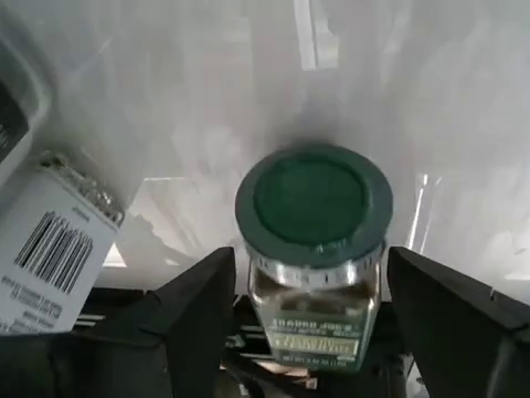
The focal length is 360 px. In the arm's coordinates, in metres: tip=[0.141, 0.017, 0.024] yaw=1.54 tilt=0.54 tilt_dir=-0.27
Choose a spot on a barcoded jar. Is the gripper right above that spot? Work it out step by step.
Barcoded jar: pixel (27, 254)
Where the gripper would land: (316, 260)
Gap right in the picture ≈ -0.096 m
Gap up in the picture ≈ -0.008 m
Picture right, in the arm's axes = (cos(yaw), sin(yaw)) = (cos(1.54), sin(1.54)) = (0.031, 1.000)
Picture up, in the arm's axes = (-sin(yaw), cos(yaw)) = (-1.000, 0.031)
Move = gap right * picture right + gap up * picture up = -0.096 * (0.031, 1.000) + (-0.008) * (-1.000, 0.031) = (0.005, -0.096) m
Target = tip + move = (0.141, 0.017) + (0.005, -0.096) = (0.146, -0.079) m
Length of the move = sqrt(0.005^2 + (-0.096)^2) = 0.096 m
Lined up (within 0.02 m)? 0.096 >= 0.02, so no
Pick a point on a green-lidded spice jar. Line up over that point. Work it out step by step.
Green-lidded spice jar: pixel (316, 249)
Where the gripper would land: (316, 260)
Gap right in the picture ≈ -0.001 m
Gap up in the picture ≈ 0.019 m
Picture right, in the arm's axes = (cos(yaw), sin(yaw)) = (cos(1.54), sin(1.54)) = (0.031, 1.000)
Picture up, in the arm's axes = (-sin(yaw), cos(yaw)) = (-1.000, 0.031)
Move = gap right * picture right + gap up * picture up = -0.001 * (0.031, 1.000) + 0.019 * (-1.000, 0.031) = (-0.019, 0.000) m
Target = tip + move = (0.141, 0.017) + (-0.019, 0.000) = (0.122, 0.017) m
Length of the move = sqrt((-0.019)^2 + 0.000^2) = 0.019 m
Lined up already (within 0.02 m)? 0.019 < 0.02, so yes
